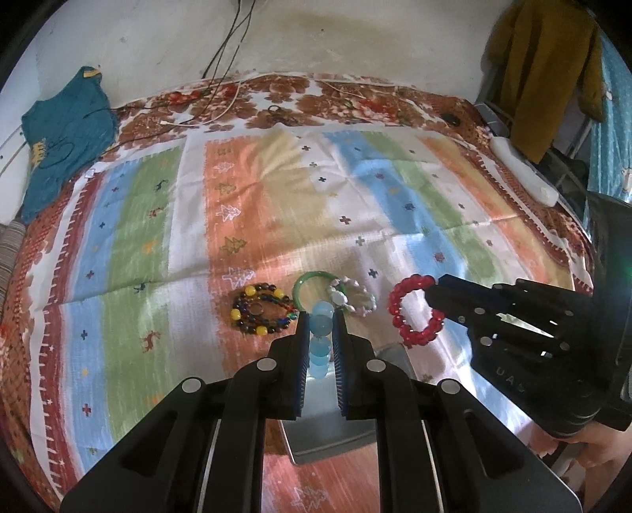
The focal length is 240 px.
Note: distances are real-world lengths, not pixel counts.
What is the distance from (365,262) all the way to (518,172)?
2.936ft

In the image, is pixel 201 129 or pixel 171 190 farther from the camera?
pixel 201 129

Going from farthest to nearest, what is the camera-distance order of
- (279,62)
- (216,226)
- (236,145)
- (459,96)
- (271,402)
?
(459,96), (279,62), (236,145), (216,226), (271,402)

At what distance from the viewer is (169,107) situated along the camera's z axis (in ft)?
1.872

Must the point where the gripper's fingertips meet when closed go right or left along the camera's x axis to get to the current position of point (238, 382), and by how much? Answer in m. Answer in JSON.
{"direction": "left", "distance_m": 0.026}

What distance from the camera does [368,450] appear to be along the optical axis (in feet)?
0.690

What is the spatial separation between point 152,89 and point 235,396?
104.5 cm

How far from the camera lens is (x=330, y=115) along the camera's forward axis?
0.674m

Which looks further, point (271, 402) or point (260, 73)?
point (260, 73)

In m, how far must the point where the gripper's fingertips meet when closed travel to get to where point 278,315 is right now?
0.187

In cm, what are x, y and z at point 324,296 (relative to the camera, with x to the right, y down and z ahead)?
(0.6, 4.9, 33.0)

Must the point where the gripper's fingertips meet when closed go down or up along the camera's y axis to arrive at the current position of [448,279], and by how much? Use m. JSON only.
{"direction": "up", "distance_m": 0.020}

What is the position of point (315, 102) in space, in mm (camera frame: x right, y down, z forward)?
(-18, -528, 686)

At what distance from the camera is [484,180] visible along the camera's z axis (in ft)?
2.081

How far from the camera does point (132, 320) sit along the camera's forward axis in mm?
249

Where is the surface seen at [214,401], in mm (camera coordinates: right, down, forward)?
(-34, 45, 63)

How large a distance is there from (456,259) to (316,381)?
1.074ft

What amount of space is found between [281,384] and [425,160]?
704 mm

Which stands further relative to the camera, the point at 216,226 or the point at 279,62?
the point at 279,62

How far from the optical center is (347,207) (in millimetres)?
426

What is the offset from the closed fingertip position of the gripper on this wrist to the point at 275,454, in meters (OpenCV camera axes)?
(-0.048, 0.176, 0.067)

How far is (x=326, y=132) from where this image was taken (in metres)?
0.602

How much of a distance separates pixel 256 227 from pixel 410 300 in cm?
26.1

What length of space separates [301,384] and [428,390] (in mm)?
43

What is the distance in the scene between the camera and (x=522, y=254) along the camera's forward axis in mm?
454

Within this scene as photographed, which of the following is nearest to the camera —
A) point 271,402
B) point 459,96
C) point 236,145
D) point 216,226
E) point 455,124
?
point 271,402

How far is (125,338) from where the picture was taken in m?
0.234
